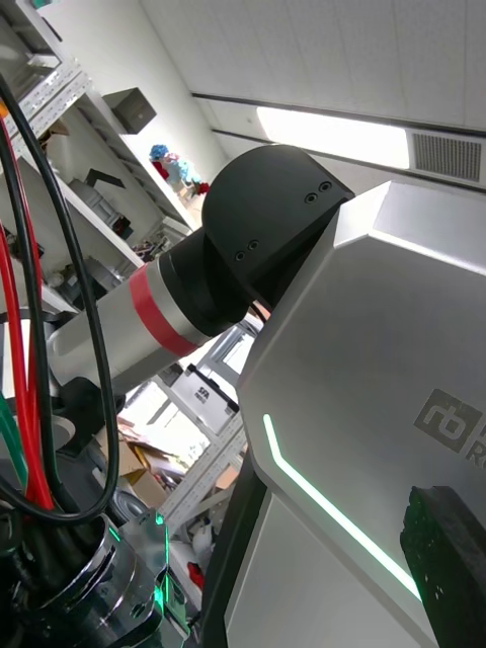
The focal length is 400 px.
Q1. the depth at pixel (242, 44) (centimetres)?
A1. ~234.5 centimetres

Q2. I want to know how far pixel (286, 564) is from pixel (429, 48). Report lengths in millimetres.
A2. ~2086 millimetres

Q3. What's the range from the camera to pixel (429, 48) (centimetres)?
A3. ~164.4 centimetres

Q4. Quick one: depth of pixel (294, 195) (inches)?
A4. ~10.6 inches

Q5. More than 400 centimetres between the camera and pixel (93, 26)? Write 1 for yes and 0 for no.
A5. 0

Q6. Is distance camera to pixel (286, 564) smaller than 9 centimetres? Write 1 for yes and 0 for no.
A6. 0

